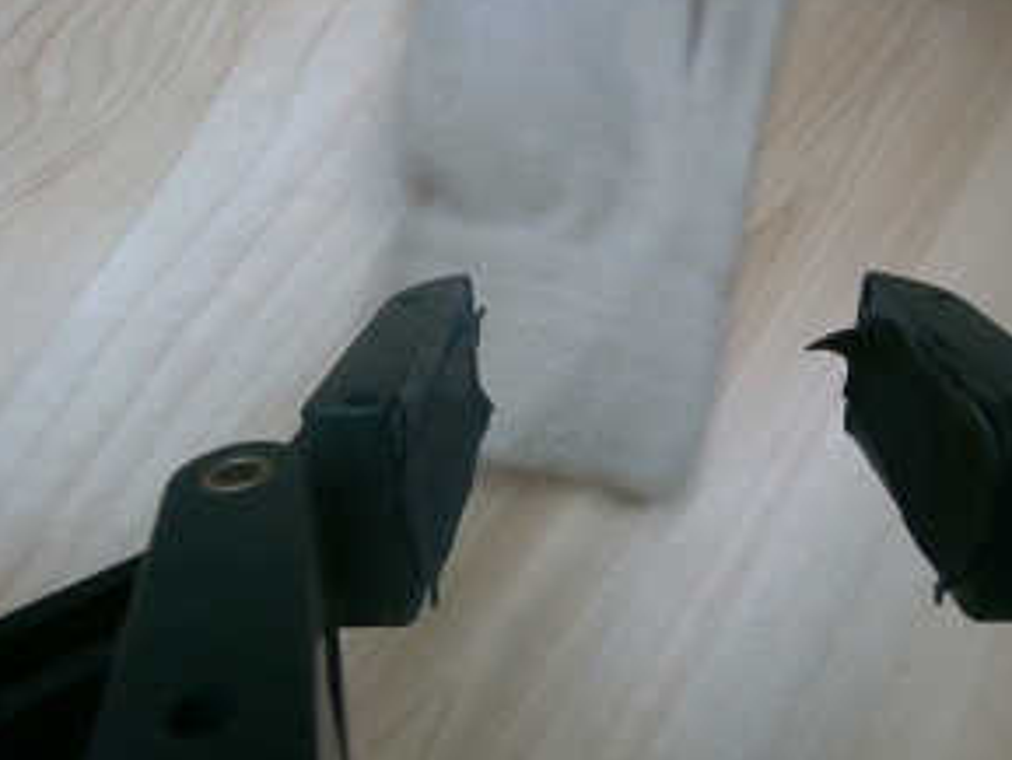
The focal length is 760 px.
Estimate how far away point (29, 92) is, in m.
0.171
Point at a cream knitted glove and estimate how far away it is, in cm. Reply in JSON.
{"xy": [586, 71], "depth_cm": 20.5}
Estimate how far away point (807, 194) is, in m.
0.210
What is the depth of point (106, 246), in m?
0.165
